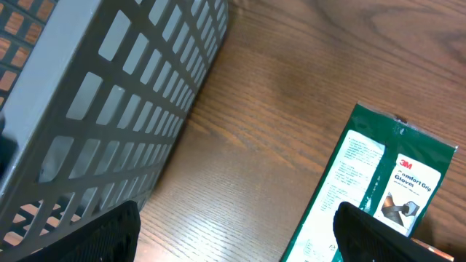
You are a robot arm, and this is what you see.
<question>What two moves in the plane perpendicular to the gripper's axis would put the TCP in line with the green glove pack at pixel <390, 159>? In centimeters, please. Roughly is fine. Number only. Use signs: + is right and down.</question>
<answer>+21, +10</answer>
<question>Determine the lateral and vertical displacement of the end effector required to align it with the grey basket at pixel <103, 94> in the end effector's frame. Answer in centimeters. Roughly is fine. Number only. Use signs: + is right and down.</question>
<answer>-7, -3</answer>
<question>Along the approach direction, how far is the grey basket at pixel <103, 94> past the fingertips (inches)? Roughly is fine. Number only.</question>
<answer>2</answer>
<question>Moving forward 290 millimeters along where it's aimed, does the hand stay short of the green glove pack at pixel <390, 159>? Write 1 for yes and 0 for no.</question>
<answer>0</answer>
